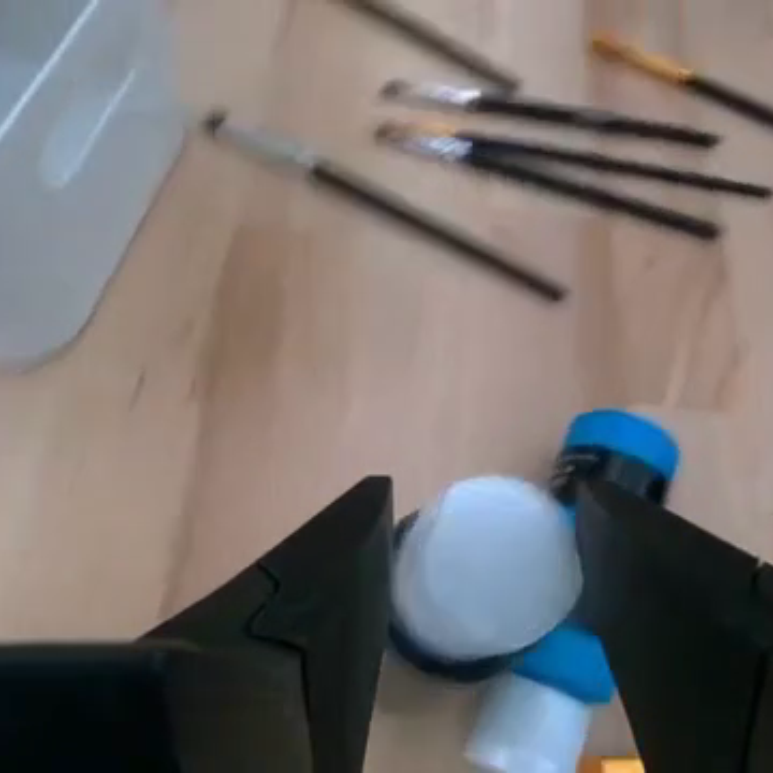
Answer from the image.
Prompt: What planar nudge makes the fingers point straight at the white cap at pixel 529,739? [meters]
Response: right: 0.014 metres and down: 0.076 metres

